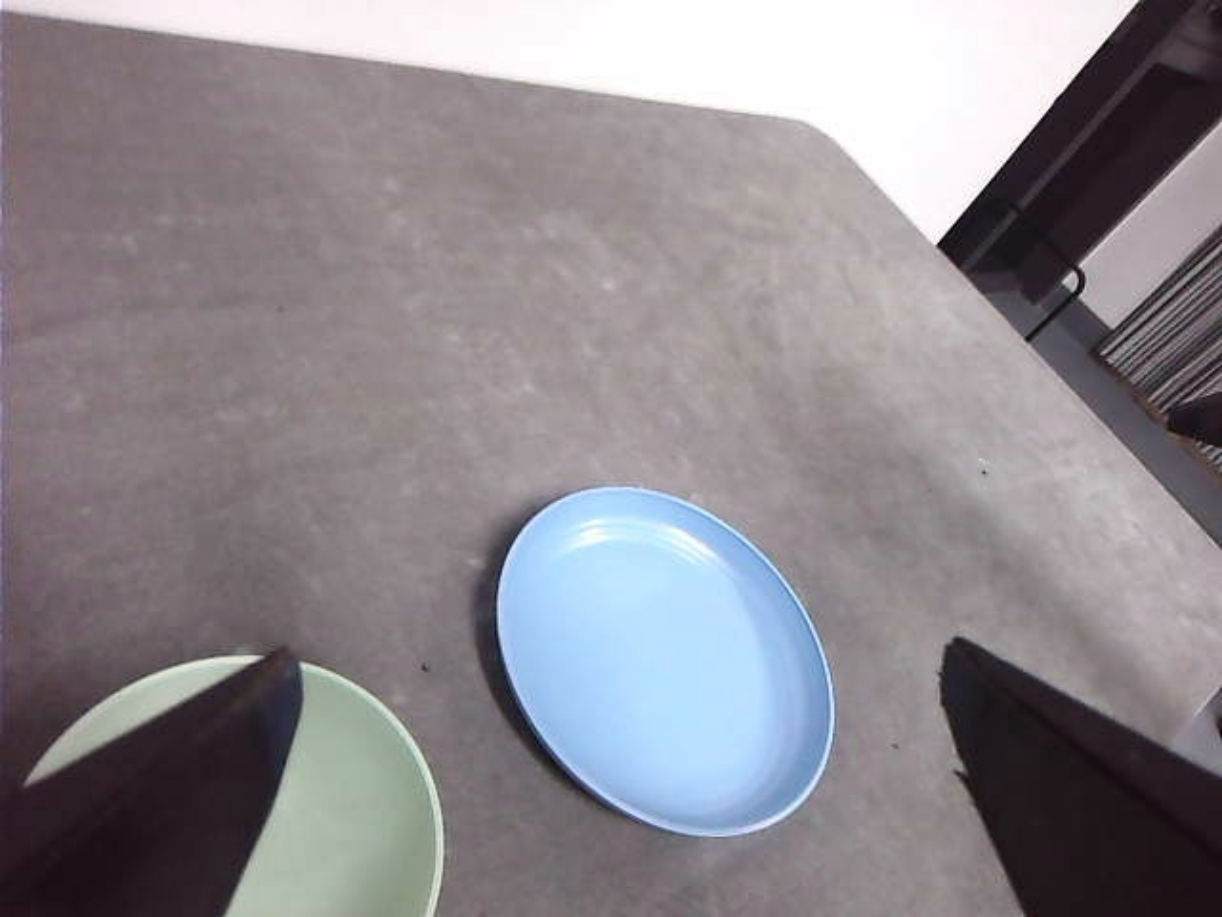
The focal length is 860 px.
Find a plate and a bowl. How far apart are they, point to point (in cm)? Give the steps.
Plate: at (659, 658), depth ≈ 47.6 cm
Bowl: at (354, 803), depth ≈ 35.4 cm
Gap in the image plane ≈ 13.2 cm
Depth gap = 47.6 − 35.4 = 12.2 cm
Straight-line distance = √(gap in the image plane² + depth gap²) = √(13.2² + 12.2²) = 18.0 cm
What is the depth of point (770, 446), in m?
0.658
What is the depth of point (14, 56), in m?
0.554
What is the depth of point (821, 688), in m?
0.491
